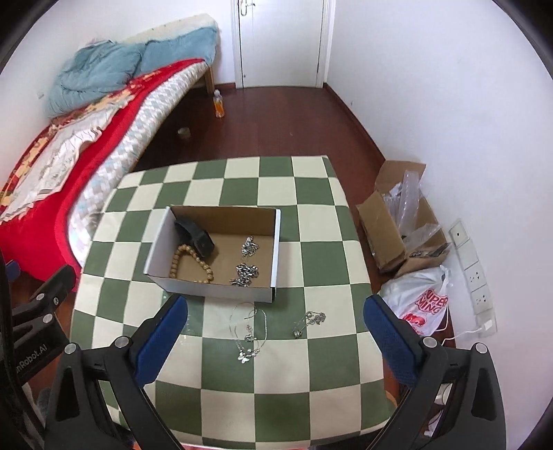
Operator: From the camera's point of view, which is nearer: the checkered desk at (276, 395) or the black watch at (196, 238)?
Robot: the checkered desk
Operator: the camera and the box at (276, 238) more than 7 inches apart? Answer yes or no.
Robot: yes
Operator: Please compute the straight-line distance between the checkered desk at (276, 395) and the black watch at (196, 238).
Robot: 10.0 inches
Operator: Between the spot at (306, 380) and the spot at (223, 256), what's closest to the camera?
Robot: the spot at (306, 380)
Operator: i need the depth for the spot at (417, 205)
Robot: 30.1 inches
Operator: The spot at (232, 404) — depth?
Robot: 8.6 inches
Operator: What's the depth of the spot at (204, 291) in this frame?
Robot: 10.9 inches
